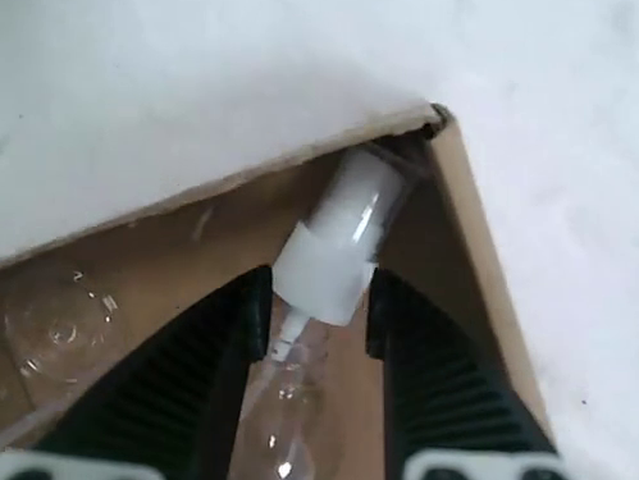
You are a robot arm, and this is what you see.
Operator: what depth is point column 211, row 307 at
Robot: about 12.2 cm
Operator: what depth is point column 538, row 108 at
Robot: about 14.5 cm
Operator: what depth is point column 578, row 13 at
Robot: about 13.9 cm
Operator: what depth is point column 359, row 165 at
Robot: about 14.4 cm
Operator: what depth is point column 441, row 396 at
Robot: about 9.7 cm
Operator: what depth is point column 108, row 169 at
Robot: about 16.8 cm
